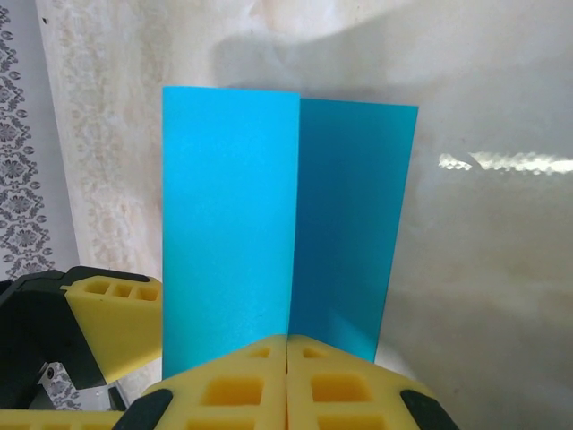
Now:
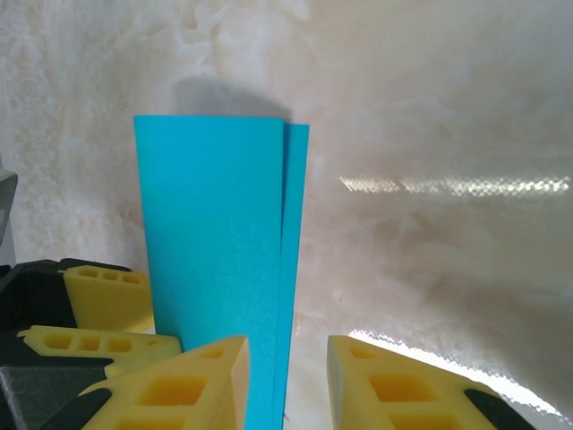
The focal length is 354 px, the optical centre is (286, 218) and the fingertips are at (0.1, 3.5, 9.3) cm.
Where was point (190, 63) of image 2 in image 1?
[232, 17]
